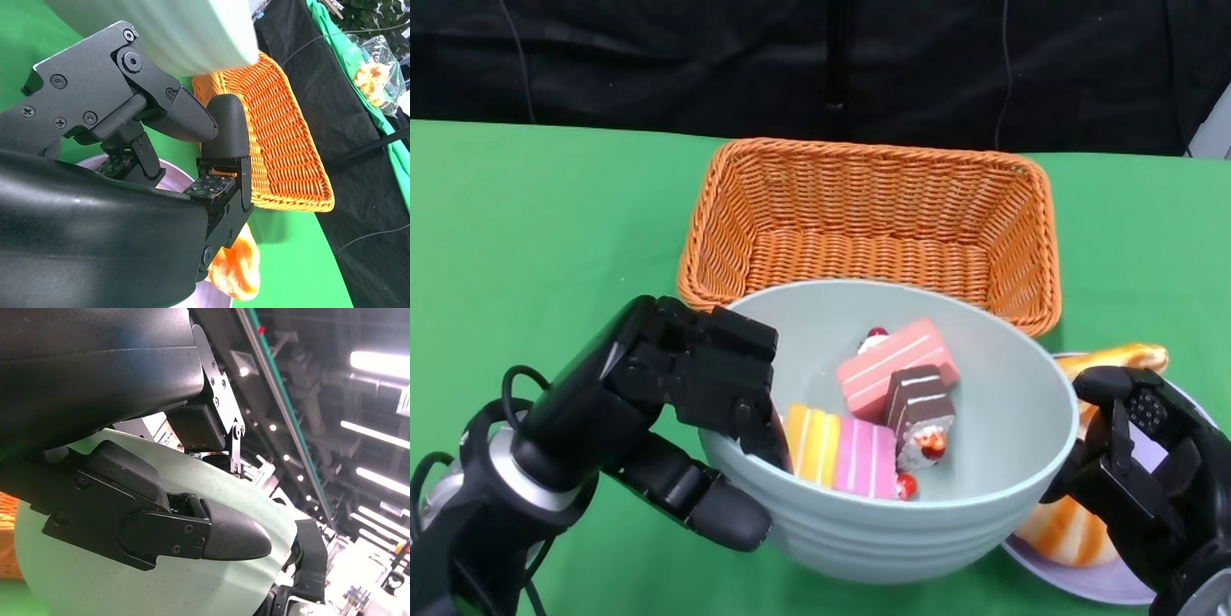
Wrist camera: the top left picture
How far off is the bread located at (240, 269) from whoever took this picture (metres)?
0.204
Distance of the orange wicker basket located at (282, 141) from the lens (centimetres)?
42.4
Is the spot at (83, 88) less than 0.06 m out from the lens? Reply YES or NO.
NO.
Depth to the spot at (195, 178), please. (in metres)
0.330
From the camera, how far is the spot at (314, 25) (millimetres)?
920
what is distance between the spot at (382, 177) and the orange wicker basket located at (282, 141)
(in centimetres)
48.1
